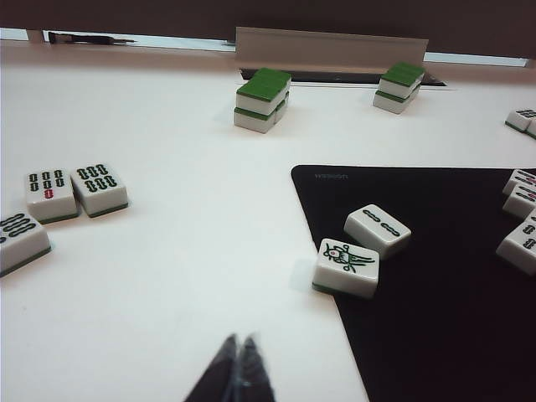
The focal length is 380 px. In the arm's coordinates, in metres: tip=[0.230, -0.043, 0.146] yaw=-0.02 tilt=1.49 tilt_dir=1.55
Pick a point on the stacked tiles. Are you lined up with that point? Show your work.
Stacked tiles: pixel (262, 98)
Going straight down, the gripper lands: below the picture
Gap right in the picture ≈ -0.005 m
Gap up in the picture ≈ 0.382 m
Picture right, in the arm's axes = (cos(yaw), sin(yaw)) = (cos(-0.02), sin(-0.02)) = (1.000, -0.020)
Picture up, in the arm's axes = (-sin(yaw), cos(yaw)) = (0.020, 1.000)
Move = gap right · picture right + gap up · picture up = -0.005 · (1.000, -0.020) + 0.382 · (0.020, 1.000) = (0.003, 0.382) m
Goal = tip + move = (0.230, -0.043) + (0.003, 0.382) = (0.233, 0.339) m
Distance to move = √(0.003² + 0.382²) = 0.382 m
Lined up (within 0.02 m)? 0.382 ≥ 0.02, so no
